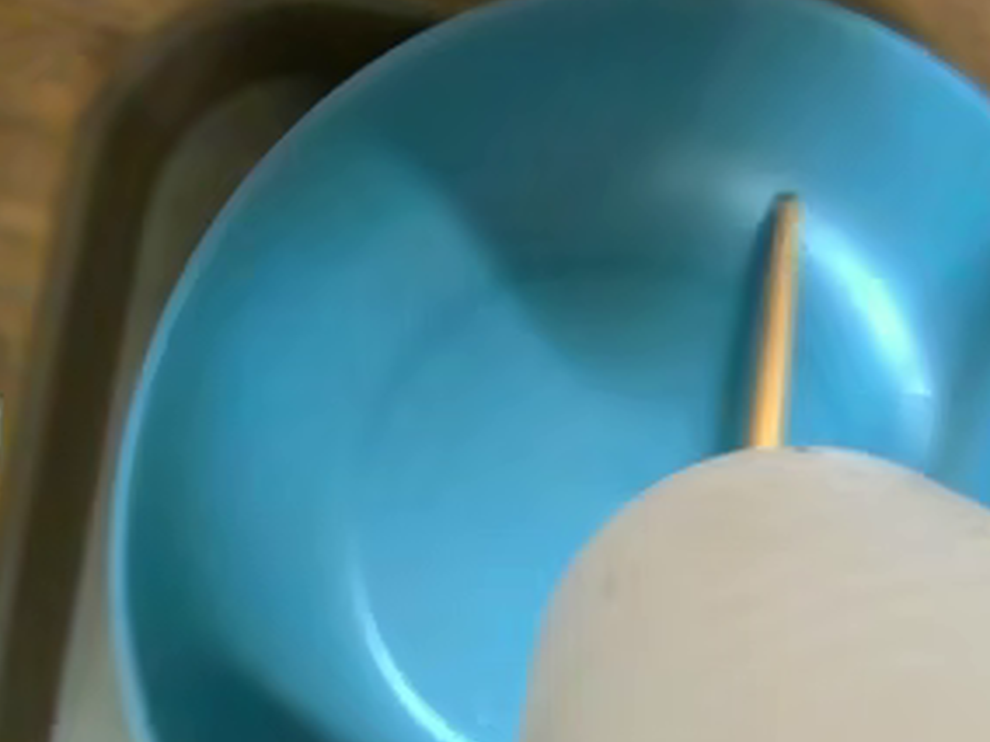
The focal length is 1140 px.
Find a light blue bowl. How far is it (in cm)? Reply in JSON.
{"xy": [451, 350], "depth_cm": 23.4}
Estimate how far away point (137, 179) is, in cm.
22.0
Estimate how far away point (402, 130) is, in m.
0.201
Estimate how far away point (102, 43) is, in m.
0.220
